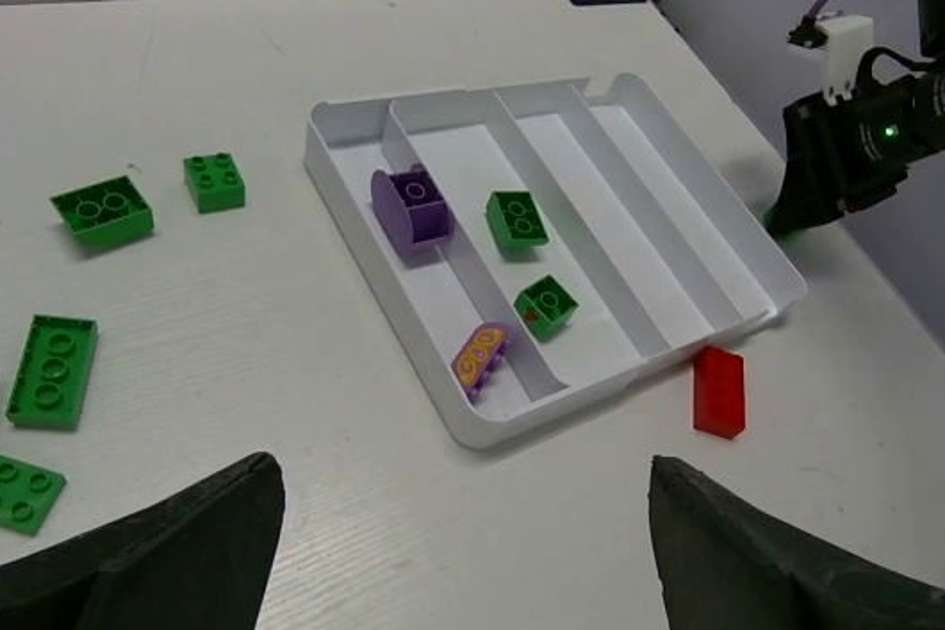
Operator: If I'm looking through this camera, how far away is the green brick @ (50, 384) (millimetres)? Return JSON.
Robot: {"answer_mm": 376}
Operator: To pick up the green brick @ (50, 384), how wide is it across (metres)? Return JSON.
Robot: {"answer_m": 0.04}
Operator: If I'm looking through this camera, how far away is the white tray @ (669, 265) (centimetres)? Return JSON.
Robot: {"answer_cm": 58}
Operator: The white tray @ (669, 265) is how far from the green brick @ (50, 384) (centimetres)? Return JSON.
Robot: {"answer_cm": 45}
